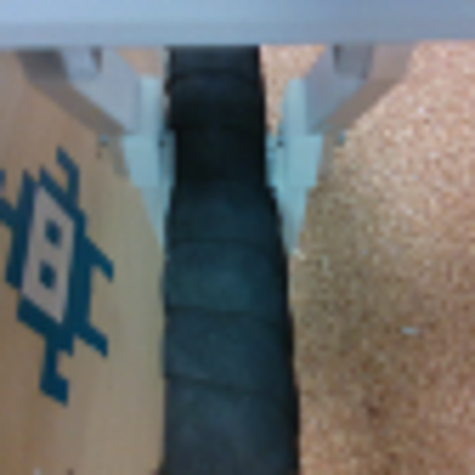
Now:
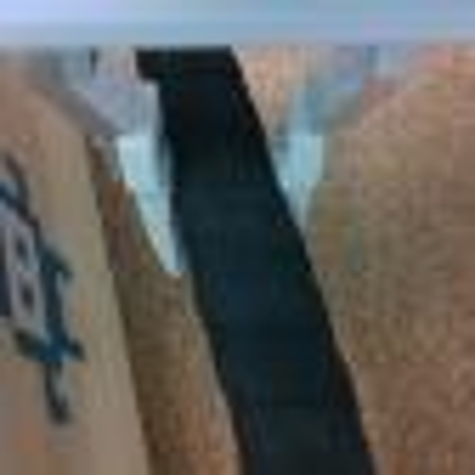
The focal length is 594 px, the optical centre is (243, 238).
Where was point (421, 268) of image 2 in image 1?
out of view
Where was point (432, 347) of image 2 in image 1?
out of view
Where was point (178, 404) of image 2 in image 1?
out of view
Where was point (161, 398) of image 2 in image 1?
out of view
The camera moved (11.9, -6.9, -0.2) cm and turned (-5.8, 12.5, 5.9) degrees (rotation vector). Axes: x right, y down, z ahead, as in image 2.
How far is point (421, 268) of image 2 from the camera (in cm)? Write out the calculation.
Match in image 1: out of view, so can't triangulate
Depth by eye ≈ 28.7 cm
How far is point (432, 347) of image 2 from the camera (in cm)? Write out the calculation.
Match in image 1: out of view, so can't triangulate
Depth by eye ≈ 27.2 cm
